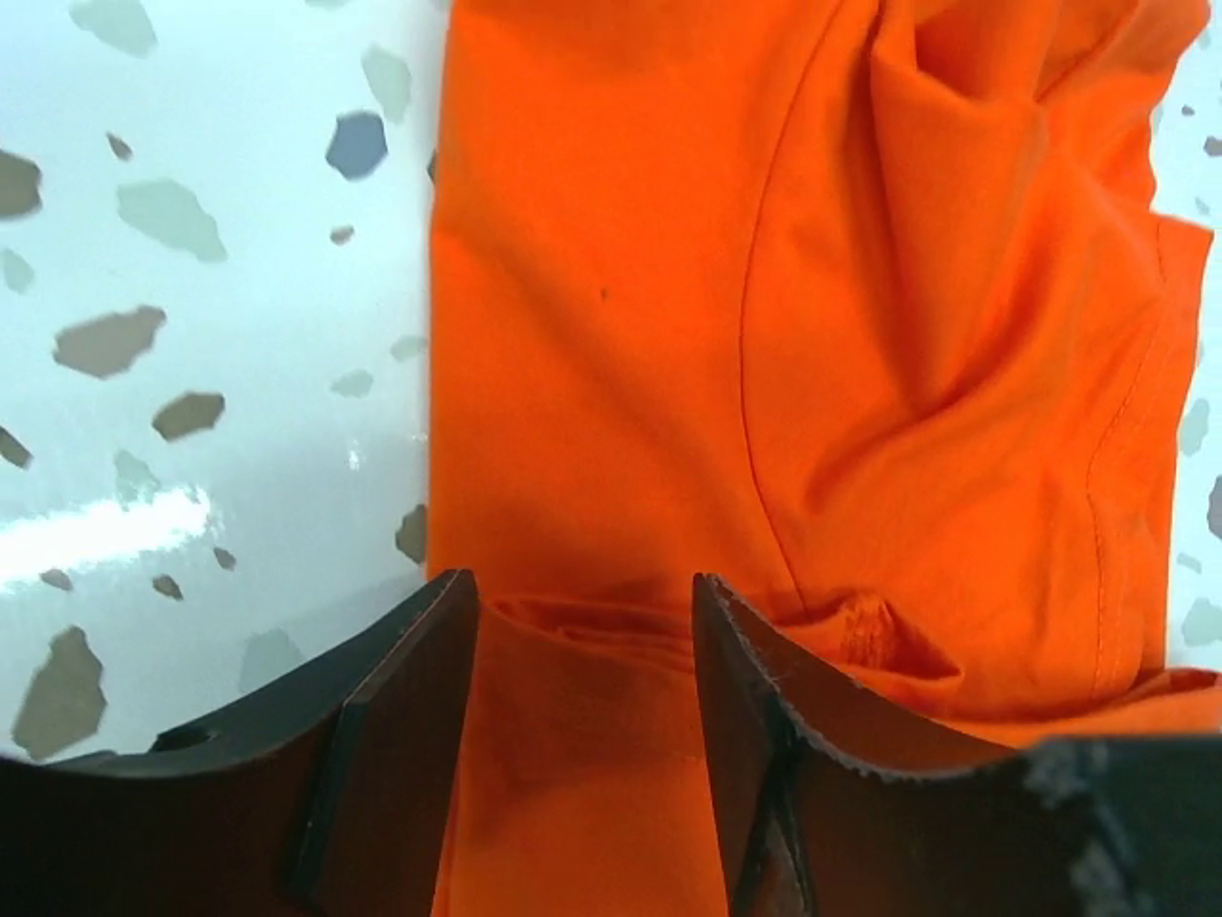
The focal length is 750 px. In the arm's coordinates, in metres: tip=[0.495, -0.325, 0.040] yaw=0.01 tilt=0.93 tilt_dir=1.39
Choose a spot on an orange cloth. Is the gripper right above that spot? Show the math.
Orange cloth: at (816, 297)
Going straight down, the gripper lands at: (561, 578)
Offset right in the image: about 0.062 m
Offset up in the image: about 0.068 m
Image right, in the arm's axes = (cos(yaw), sin(yaw)) = (cos(0.01), sin(0.01)) = (1.000, 0.010)
Image up, in the arm's axes = (-sin(yaw), cos(yaw)) = (-0.010, 1.000)
Move = offset right * image right + offset up * image up = 0.062 * (1.000, 0.010) + 0.068 * (-0.010, 1.000) = (0.061, 0.069) m
Target = tip + move = (0.495, -0.325) + (0.061, 0.069) = (0.556, -0.256) m
Distance to move = sqrt(0.061^2 + 0.069^2) = 0.092 m
Lined up (within 0.02 m)? 0.092 >= 0.02, so no
